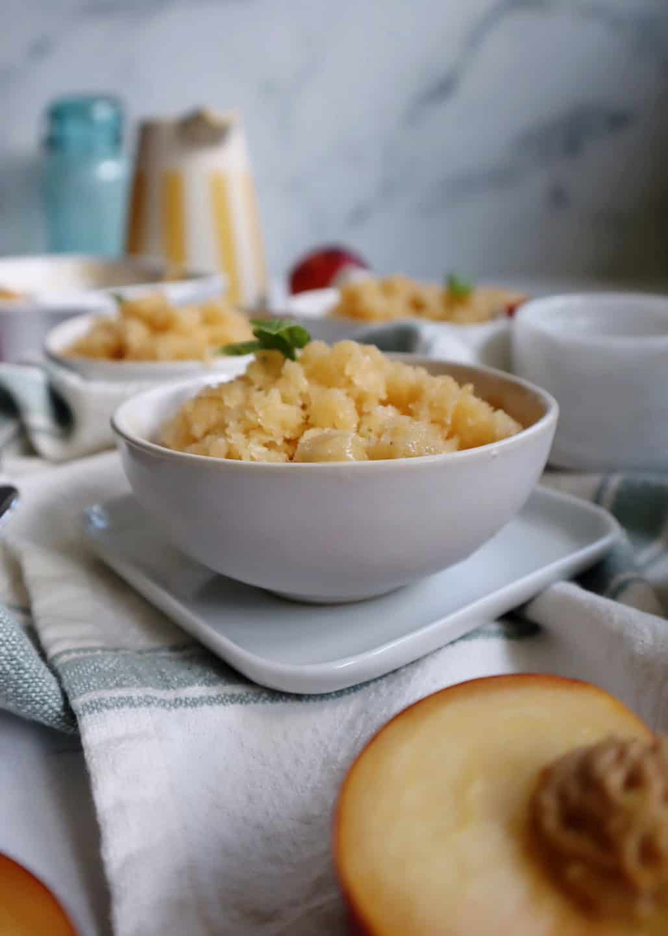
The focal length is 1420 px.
How long do you think the white ceramic bowl at column 337, row 501 is?
About 11.5 cm
Need depth of the white square plate from the camera.
About 43.3 cm
Between the white ceramic bowl at column 337, row 501 and the teal glass jar, which is at greater depth?
The teal glass jar
Estimate the distance between the camera and the green basil sprig at column 271, row 338.
About 46.1 cm
Which lies at a shorter distance from the camera: the red fruit in background or the bowl foot?
The bowl foot
How wide is the teal glass jar from the gripper's point of view?
About 5.7 cm
